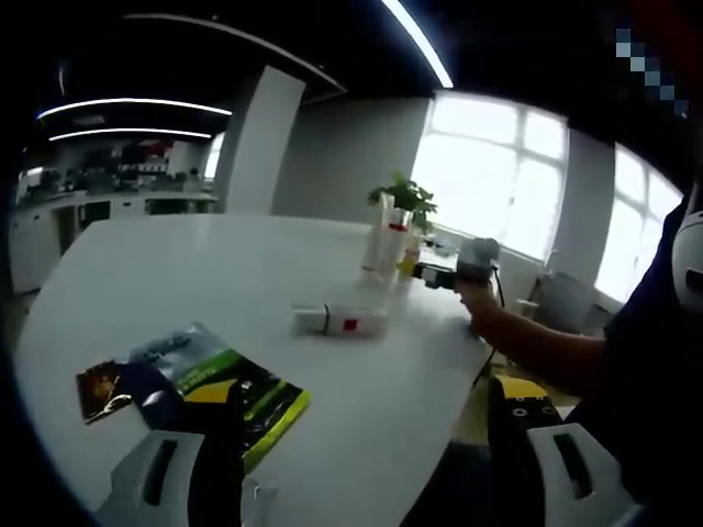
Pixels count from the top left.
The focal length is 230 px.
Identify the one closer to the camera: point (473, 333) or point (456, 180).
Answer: point (473, 333)
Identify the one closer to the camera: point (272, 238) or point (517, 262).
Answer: point (272, 238)
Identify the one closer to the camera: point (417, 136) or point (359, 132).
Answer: point (417, 136)
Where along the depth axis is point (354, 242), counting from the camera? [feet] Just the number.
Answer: 3.2
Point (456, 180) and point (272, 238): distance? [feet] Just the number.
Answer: 7.4
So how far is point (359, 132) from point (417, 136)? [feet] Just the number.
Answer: 2.8
